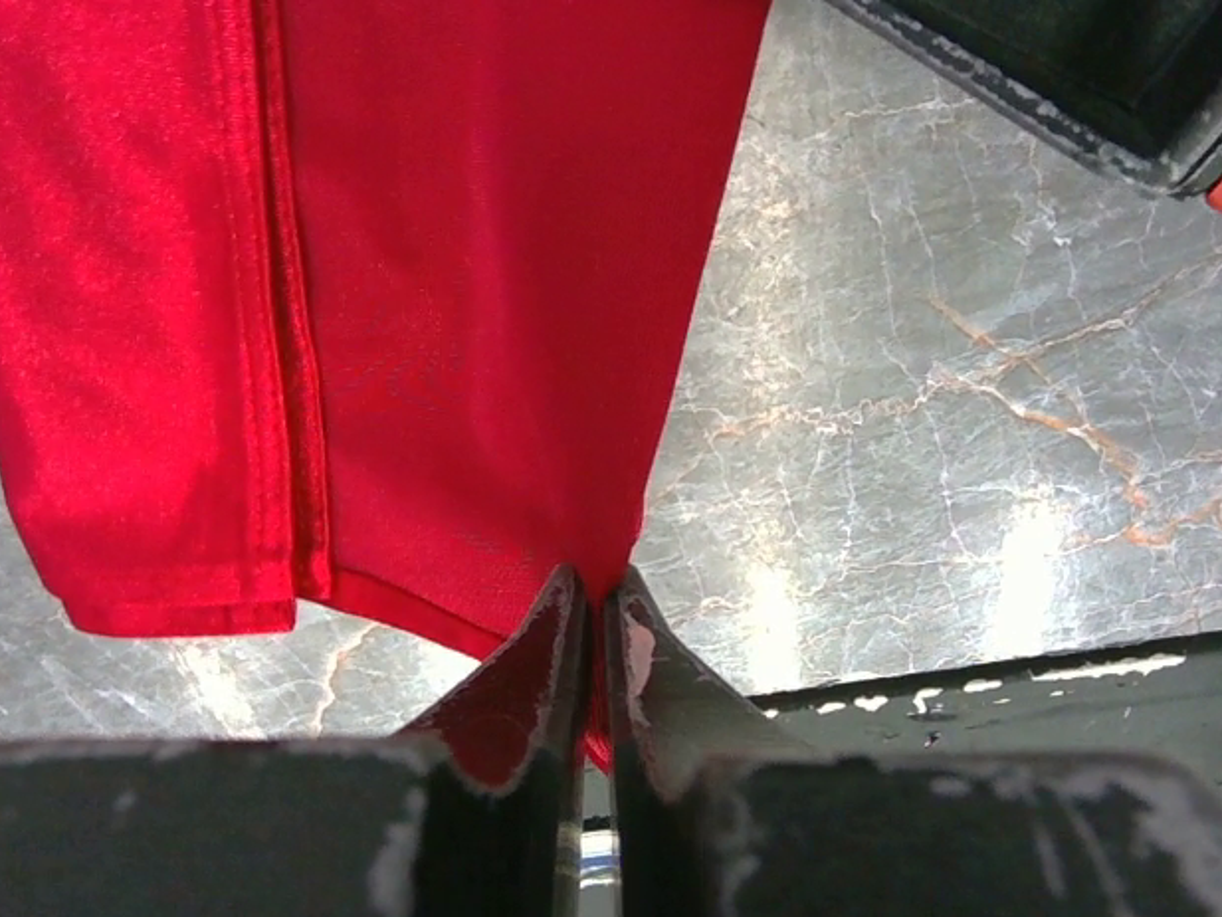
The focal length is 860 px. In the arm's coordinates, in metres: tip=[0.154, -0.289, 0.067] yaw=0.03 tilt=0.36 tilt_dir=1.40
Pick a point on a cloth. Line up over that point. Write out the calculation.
Cloth: at (315, 226)
Where the gripper would land: (576, 431)
Gap right in the image ≈ -0.050 m
Gap up in the image ≈ 0.050 m
Image right, in the arm's axes = (cos(yaw), sin(yaw)) = (cos(0.03), sin(0.03)) = (1.000, 0.030)
Image up, in the arm's axes = (-sin(yaw), cos(yaw)) = (-0.030, 1.000)
Move = gap right · image right + gap up · image up = -0.050 · (1.000, 0.030) + 0.050 · (-0.030, 1.000) = (-0.052, 0.049) m
Goal = tip + move = (0.154, -0.289) + (-0.052, 0.049) = (0.102, -0.240) m
Length of the move = √((-0.052)² + 0.049²) = 0.071 m
Lined up before moving (within 0.02 m)? 0.071 ≥ 0.02, so no
